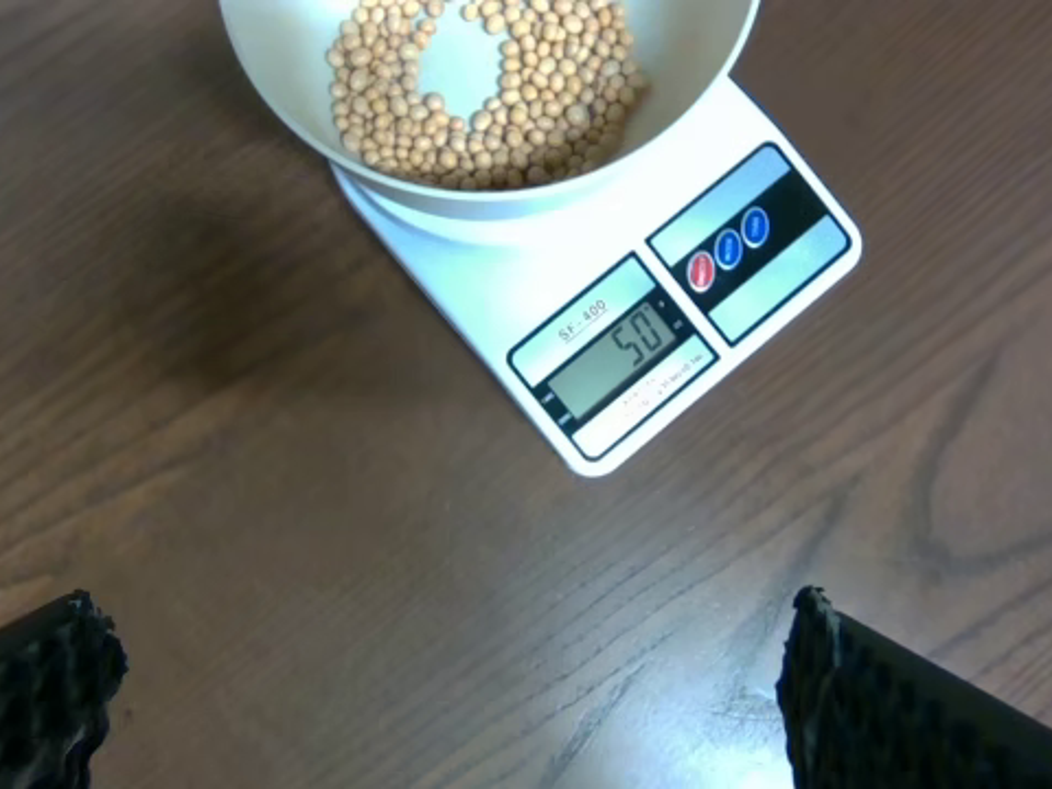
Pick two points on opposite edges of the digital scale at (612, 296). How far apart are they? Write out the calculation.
True size ≈ 15.4 cm
Edges: (459, 331), (744, 94)
Size in pixels = √((744 - 459)² + (331 - 94)²) = 371 px
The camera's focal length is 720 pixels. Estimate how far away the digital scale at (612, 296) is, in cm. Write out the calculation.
Depth = focal length · true size / size in pixels = 720 · 15.4 / 371 = 29.9 cm
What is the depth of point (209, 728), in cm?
28.8
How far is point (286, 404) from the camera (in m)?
0.305
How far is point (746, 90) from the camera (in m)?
0.319
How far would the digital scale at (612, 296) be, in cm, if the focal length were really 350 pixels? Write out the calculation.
Depth = focal length · true size / size in pixels = 350 · 15.4 / 371 = 14.5 cm
